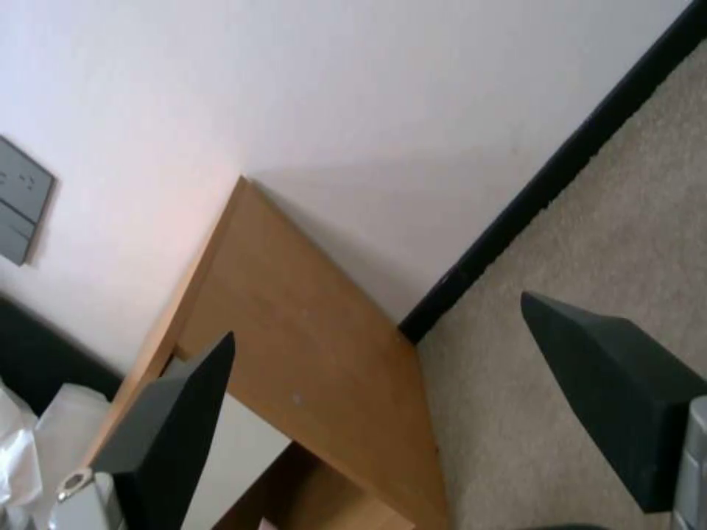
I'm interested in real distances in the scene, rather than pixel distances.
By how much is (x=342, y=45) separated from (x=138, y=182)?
1.271ft

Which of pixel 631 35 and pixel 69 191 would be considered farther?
pixel 69 191

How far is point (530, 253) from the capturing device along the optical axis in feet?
2.05

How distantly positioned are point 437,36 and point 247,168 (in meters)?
0.34

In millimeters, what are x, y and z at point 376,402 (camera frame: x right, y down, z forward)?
(33, 156, 542)

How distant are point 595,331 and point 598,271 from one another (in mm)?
513

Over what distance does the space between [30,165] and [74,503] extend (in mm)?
733

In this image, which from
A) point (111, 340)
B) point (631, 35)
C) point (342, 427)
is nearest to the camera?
point (342, 427)

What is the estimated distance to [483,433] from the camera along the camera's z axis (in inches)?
21.52

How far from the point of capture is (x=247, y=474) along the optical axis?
1.384ft

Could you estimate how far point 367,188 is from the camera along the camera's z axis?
622mm

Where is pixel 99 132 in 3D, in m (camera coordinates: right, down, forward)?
(-0.416, -0.162, 0.573)

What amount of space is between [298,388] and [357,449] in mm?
99

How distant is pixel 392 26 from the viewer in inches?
20.47

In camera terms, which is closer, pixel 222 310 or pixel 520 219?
pixel 222 310

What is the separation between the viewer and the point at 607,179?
56.6 cm

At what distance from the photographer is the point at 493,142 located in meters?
0.59

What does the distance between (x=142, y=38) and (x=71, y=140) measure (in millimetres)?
190

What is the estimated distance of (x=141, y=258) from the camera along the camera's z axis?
666 millimetres

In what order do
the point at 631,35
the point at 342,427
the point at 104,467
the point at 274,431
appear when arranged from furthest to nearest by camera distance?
1. the point at 631,35
2. the point at 342,427
3. the point at 274,431
4. the point at 104,467

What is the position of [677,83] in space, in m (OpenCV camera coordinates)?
(0.492, -0.208, 0.539)

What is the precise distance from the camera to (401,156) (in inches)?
23.63

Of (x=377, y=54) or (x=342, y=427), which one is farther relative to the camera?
(x=377, y=54)
